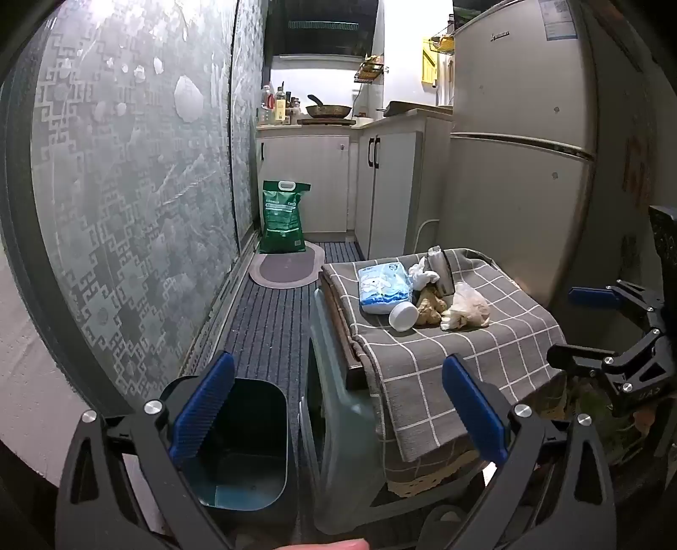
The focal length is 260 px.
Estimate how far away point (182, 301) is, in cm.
59.5
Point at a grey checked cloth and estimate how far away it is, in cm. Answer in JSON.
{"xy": [419, 421], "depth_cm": 17.5}
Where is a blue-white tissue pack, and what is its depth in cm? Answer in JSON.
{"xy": [384, 285], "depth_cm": 28.8}
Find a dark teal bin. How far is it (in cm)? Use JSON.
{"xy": [240, 474], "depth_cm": 43.8}
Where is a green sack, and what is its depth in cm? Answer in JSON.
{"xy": [283, 233], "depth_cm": 143.0}
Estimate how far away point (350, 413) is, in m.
0.202
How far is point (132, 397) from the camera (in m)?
0.333
